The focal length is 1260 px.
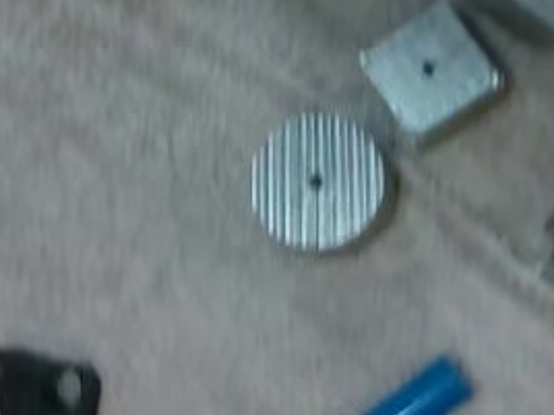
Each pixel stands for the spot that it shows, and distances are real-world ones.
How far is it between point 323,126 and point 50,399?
0.140m

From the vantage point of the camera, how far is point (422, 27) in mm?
445

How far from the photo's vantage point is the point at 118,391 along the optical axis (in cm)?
47.5

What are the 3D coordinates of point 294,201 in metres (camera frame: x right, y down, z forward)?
(0.006, -0.002, 0.445)

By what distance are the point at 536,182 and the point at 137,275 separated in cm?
15.3

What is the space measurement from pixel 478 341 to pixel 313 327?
0.061 metres

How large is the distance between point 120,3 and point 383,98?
12.1cm

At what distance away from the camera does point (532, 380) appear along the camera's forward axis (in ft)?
1.455

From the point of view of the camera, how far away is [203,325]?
0.473 m

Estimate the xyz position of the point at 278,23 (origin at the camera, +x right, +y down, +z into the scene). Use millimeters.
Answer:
(0, -71, 487)

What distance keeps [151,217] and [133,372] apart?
58 mm

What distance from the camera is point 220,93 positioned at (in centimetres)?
48.7

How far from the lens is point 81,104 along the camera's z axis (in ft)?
1.633

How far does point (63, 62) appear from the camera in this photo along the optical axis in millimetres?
502

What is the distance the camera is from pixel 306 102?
1.570 ft

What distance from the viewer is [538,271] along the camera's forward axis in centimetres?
44.5

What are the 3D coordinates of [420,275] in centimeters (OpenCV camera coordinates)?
(5.2, 2.5, 45.9)
